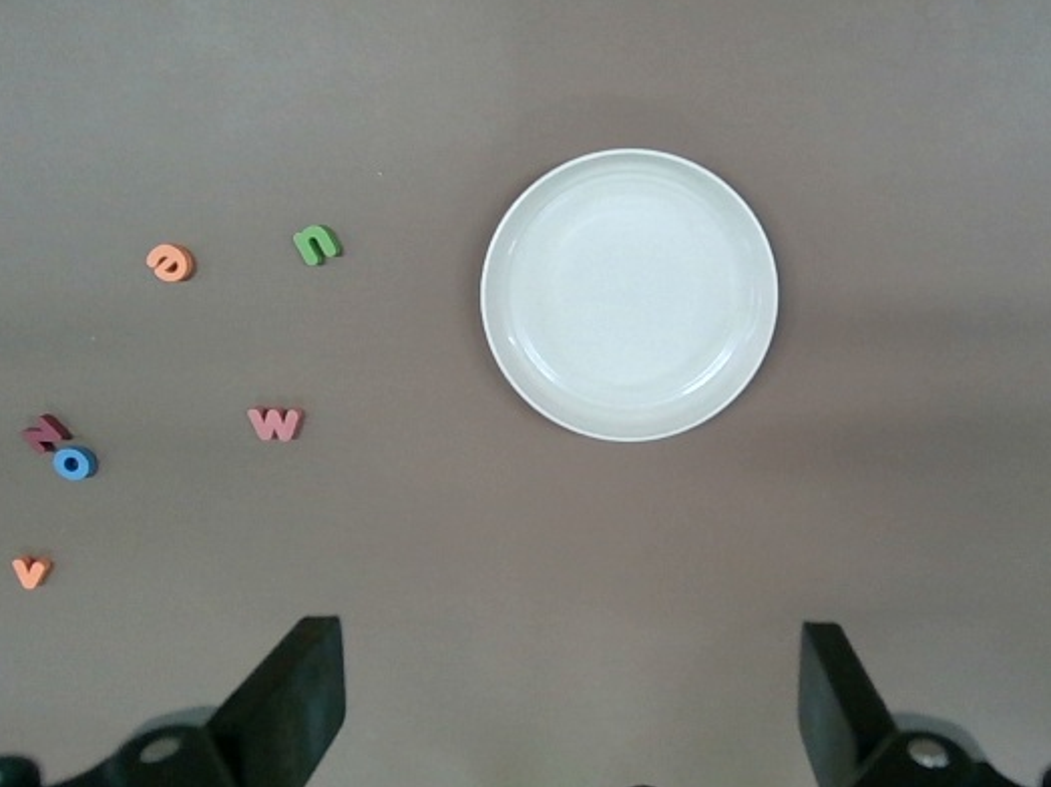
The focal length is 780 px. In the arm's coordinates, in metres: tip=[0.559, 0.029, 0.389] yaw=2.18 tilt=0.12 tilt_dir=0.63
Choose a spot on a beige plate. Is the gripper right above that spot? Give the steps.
Beige plate: pixel (632, 292)
Where the gripper would land: (607, 314)
Offset right in the image ≈ 0.017 m
Offset up in the image ≈ 0.016 m
Image right, in the arm's axes = (cos(yaw), sin(yaw)) = (cos(2.18), sin(2.18)) = (-0.572, 0.820)
Image up, in the arm's axes = (-sin(yaw), cos(yaw)) = (-0.820, -0.572)
Move = offset right × image right + offset up × image up = 0.017 × (-0.572, 0.820) + 0.016 × (-0.820, -0.572) = (-0.023, 0.005) m
Target = tip + move = (0.559, 0.029) + (-0.023, 0.005) = (0.536, 0.034) m
Distance to move = √((-0.023)² + 0.005²) = 0.024 m
Lined up (within 0.02 m)? 0.024 ≥ 0.02, so no
